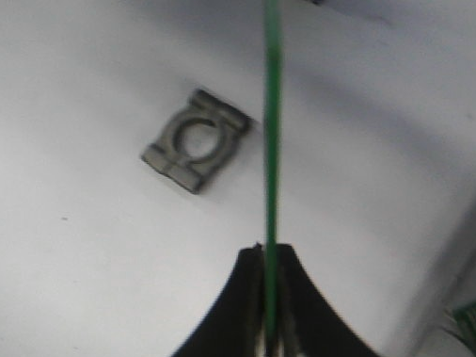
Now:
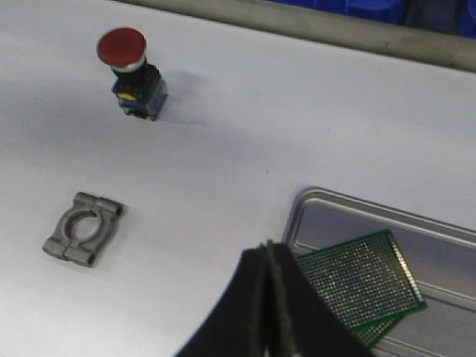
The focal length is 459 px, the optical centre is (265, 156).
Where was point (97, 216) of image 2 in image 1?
[216, 127]
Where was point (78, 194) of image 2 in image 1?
[198, 92]
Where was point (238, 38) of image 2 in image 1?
out of view
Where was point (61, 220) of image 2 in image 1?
[169, 124]
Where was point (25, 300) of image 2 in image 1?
[113, 216]
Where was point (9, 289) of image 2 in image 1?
[96, 197]
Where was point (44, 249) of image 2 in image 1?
[143, 157]
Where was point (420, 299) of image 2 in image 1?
out of view
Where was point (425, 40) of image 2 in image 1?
out of view
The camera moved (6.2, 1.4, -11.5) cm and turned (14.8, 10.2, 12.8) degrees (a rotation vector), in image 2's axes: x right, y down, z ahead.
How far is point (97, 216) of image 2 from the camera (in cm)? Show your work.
In image 1: (216, 127)
Lens distortion: small
With the camera's turn undone = (216, 127) rotated by (-14.8, -10.2, -12.8) degrees = (137, 269)
Shift in y = 269 - 216 = 53 px
Pixels from centre = 269 - 156 = 113 px
Depth = (focal length * move down - pixels from centre * move ahead) / shift = (459 * 1.4 - 113 * (-11.5)) / 53 = (642.6 - (-1299.5)) / 53 = 1942.1 / 53 = 36.6 cm
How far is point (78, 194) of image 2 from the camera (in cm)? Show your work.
In image 1: (198, 92)
Lens distortion: small
With the camera's turn undone = (198, 92) rotated by (-14.8, -10.2, -12.8) degrees = (112, 237)
Shift in y = 237 - 194 = 43 px
Pixels from centre = 237 - 156 = 81 px
Depth = (focal length * move down - pixels from centre * move ahead) / shift = (459 * 1.4 - 81 * (-11.5)) / 43 = (642.6 - (-931.5)) / 43 = 1574.1 / 43 = 36.6 cm
